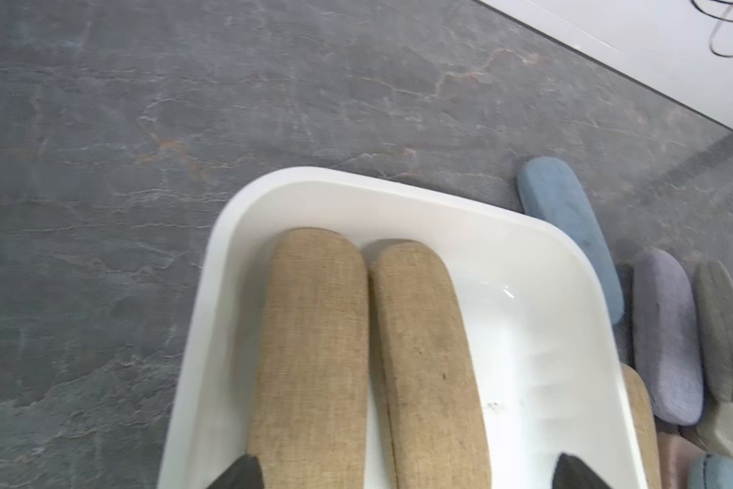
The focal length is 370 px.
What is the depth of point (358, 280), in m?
0.226
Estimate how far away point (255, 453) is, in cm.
17.6
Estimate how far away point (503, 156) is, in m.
0.379
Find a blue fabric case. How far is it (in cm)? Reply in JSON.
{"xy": [554, 201], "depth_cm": 33.7}
